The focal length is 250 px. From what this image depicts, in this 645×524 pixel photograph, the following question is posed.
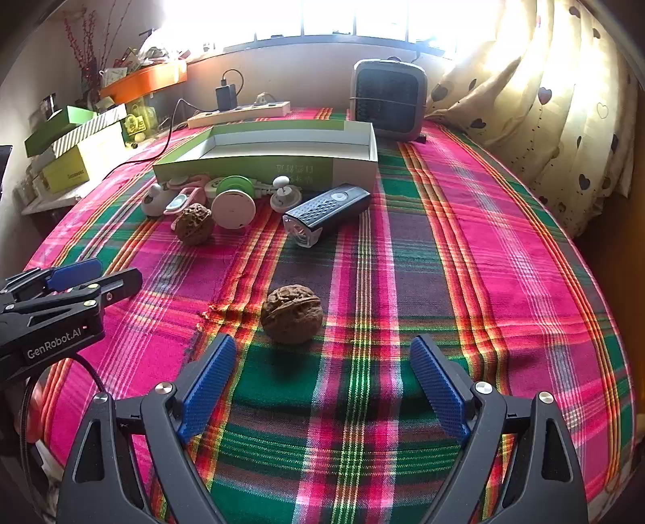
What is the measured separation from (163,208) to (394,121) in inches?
12.85

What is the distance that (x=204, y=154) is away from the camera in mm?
303

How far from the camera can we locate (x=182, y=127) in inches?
20.24

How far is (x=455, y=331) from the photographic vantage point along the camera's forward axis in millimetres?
121

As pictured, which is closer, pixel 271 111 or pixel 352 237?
pixel 352 237

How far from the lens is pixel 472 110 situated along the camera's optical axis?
1.348ft

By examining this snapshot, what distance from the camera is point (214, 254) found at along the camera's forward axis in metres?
0.164

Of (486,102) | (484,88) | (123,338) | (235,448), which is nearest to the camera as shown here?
(235,448)

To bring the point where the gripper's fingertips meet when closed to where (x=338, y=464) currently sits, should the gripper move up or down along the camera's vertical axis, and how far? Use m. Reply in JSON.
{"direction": "down", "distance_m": 0.043}

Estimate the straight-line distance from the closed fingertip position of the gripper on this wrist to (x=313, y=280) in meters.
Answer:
0.036

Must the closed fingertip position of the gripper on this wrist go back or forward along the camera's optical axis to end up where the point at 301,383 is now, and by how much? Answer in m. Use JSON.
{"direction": "back", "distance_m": 0.024}

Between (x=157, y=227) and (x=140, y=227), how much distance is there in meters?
0.024

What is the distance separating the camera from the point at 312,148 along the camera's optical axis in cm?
29.3

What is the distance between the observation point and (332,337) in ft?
0.400

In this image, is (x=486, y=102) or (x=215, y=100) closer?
(x=486, y=102)

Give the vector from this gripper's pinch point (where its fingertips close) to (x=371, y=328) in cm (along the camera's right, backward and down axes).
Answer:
(2.5, 0.4, -0.6)

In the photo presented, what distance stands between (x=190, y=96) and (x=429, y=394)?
2.876 ft

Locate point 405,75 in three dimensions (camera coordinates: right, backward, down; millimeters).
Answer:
(120, -257, -277)

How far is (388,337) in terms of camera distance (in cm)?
12.1

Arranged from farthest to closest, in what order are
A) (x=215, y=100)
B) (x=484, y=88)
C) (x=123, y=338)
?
(x=215, y=100), (x=484, y=88), (x=123, y=338)

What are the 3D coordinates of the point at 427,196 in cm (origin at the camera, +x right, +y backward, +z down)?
(10.4, -21.9, -7.2)

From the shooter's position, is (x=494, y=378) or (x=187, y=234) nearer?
(x=494, y=378)

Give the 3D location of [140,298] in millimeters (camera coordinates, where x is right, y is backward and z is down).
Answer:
(-123, -136, 19)

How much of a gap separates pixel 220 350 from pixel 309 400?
1.75 inches

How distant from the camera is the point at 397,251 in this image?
0.543 feet

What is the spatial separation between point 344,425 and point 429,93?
0.702 meters

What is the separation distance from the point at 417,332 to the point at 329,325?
0.047 m
